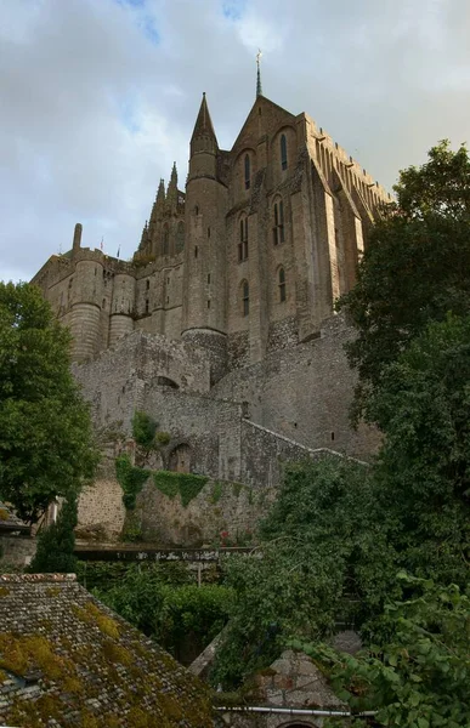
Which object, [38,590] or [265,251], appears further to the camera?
[265,251]

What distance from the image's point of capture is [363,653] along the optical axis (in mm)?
7047

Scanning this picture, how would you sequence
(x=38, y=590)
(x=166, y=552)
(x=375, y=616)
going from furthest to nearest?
(x=166, y=552) → (x=375, y=616) → (x=38, y=590)

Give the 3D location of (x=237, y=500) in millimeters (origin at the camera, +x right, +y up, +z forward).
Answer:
(95, -5323, 24016)

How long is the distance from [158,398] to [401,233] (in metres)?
18.7

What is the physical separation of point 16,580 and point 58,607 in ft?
2.49

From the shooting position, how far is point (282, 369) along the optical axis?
108 feet

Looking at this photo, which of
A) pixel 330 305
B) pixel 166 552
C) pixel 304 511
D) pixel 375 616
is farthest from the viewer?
pixel 330 305

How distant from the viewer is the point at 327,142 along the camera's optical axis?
4800cm

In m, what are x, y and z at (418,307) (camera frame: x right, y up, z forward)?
(6.01, 1.85, 20.22)

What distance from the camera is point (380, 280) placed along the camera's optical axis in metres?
20.7

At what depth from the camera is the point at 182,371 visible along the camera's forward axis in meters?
39.1

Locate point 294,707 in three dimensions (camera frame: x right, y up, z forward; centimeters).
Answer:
(89, -515, 923)

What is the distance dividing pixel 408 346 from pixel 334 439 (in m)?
11.1

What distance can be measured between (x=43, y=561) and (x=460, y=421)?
1123 centimetres

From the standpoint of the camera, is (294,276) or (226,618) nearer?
(226,618)

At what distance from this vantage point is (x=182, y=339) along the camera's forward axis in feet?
150

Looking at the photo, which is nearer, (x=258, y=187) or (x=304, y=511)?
(x=304, y=511)

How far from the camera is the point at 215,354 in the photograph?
1718 inches

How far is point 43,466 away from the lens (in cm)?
2034

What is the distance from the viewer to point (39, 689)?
720 cm

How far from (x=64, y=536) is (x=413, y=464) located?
9.59 m

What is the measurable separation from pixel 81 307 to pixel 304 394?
29.7 m
